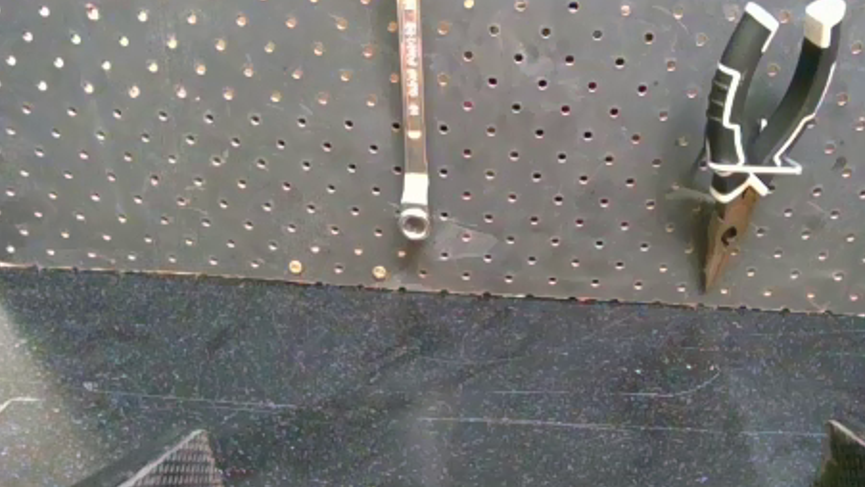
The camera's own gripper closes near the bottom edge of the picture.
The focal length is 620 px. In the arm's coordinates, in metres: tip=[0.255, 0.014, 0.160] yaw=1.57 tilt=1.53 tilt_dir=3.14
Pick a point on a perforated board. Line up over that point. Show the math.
Perforated board: pixel (150, 60)
Spot straight below the gripper: below the picture
Error right in the picture ≈ -0.201 m
Error up in the picture ≈ 0.251 m
Picture right, in the arm's axes = (cos(yaw), sin(yaw)) = (cos(1.57), sin(1.57)) = (0.001, 1.000)
Picture up, in the arm's axes = (-sin(yaw), cos(yaw)) = (-1.000, 0.001)
Move = error right × picture right + error up × picture up = -0.201 × (0.001, 1.000) + 0.251 × (-1.000, 0.001) = (-0.251, -0.201) m
Target = tip + move = (0.255, 0.014) + (-0.251, -0.201) = (0.004, -0.187) m
Distance to move = √((-0.251)² + (-0.201)²) = 0.322 m
Lined up to begin with (within 0.02 m)? 0.322 ≥ 0.02, so no
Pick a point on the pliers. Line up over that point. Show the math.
Pliers: pixel (750, 142)
Spot straight below the gripper: below the picture
Error right in the picture ≈ 0.116 m
Error up in the picture ≈ 0.243 m
Picture right, in the arm's axes = (cos(yaw), sin(yaw)) = (cos(1.57), sin(1.57)) = (0.001, 1.000)
Picture up, in the arm's axes = (-sin(yaw), cos(yaw)) = (-1.000, 0.001)
Move = error right × picture right + error up × picture up = 0.116 × (0.001, 1.000) + 0.243 × (-1.000, 0.001) = (-0.243, 0.116) m
Target = tip + move = (0.255, 0.014) + (-0.243, 0.116) = (0.012, 0.130) m
Distance to move = √((-0.243)² + 0.116²) = 0.269 m
Lined up to begin with (within 0.02 m)? 0.269 ≥ 0.02, so no
